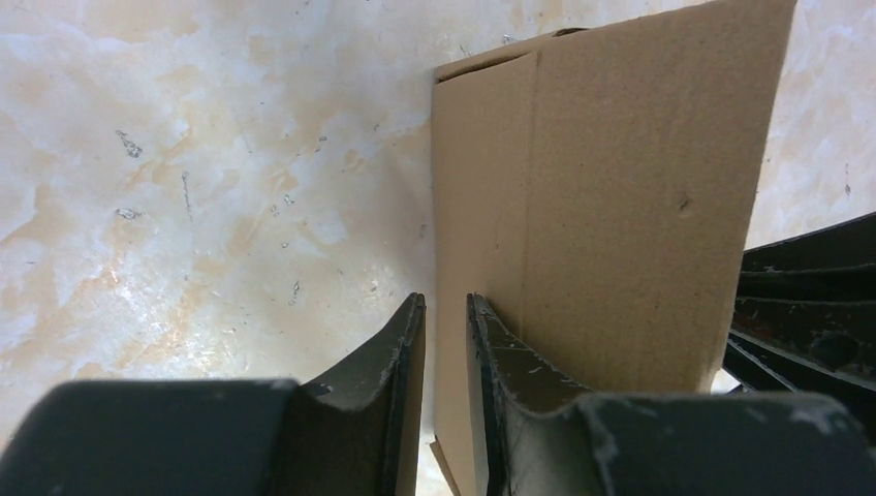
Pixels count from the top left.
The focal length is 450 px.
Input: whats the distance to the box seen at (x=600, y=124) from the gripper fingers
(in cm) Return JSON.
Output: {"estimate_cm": 8.0}
